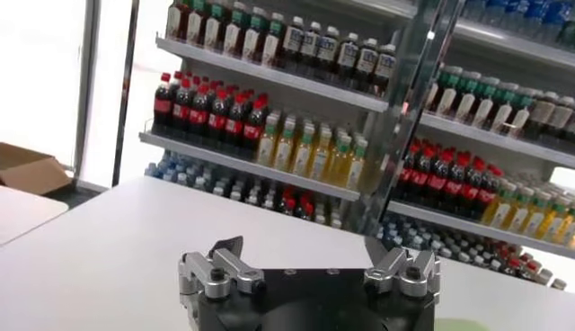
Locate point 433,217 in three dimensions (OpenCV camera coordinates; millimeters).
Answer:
(577, 186, 1169)

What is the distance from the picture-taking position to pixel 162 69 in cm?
162.9

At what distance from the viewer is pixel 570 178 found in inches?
57.27

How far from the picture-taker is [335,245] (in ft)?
1.878

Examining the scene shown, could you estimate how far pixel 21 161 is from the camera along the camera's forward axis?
1.827m

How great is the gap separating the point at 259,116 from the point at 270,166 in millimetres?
198

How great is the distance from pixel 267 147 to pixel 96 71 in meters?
1.297

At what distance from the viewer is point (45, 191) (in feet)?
5.774

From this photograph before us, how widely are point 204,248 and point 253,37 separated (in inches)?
33.95

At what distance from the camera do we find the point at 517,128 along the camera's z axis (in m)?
1.122

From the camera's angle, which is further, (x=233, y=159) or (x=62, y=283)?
(x=233, y=159)

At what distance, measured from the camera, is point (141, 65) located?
164.0cm

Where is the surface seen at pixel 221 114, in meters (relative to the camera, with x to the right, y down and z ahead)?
(-0.250, -0.209, 1.119)

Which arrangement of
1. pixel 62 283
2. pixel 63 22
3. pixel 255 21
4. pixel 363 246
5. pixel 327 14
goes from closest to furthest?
1. pixel 62 283
2. pixel 363 246
3. pixel 255 21
4. pixel 327 14
5. pixel 63 22

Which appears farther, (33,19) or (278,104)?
(33,19)

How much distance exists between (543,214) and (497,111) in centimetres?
45.8

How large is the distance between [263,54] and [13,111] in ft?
5.772

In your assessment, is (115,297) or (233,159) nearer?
(115,297)

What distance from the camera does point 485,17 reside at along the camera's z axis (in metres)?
1.076

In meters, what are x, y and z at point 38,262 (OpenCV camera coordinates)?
(-0.292, 0.107, 0.344)

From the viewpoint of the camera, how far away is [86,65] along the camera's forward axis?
169.1 cm

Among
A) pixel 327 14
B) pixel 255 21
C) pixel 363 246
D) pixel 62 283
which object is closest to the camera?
pixel 62 283

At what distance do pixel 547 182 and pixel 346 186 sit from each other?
41.27 inches
